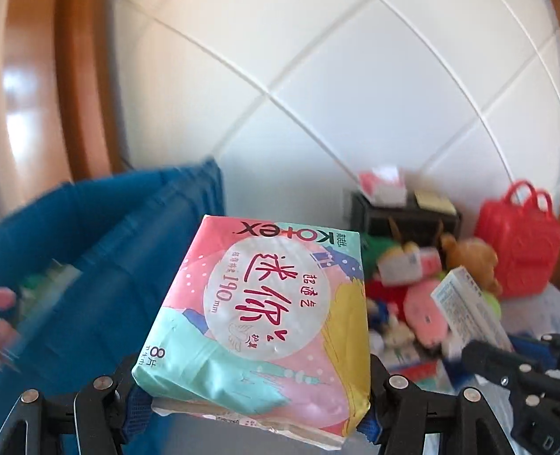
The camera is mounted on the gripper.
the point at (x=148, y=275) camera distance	215 mm
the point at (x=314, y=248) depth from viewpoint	99 mm
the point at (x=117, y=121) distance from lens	653 mm
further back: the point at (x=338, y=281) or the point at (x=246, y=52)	The point at (x=246, y=52)
